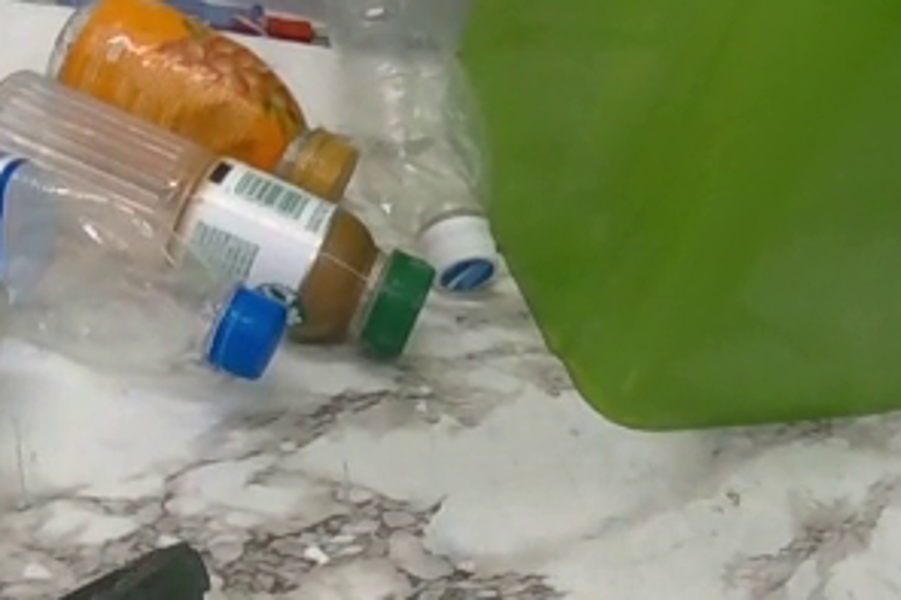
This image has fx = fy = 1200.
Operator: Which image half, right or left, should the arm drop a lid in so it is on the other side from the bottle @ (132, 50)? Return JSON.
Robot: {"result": "right"}
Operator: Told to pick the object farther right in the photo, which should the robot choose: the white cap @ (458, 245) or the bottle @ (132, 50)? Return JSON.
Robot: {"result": "the white cap"}
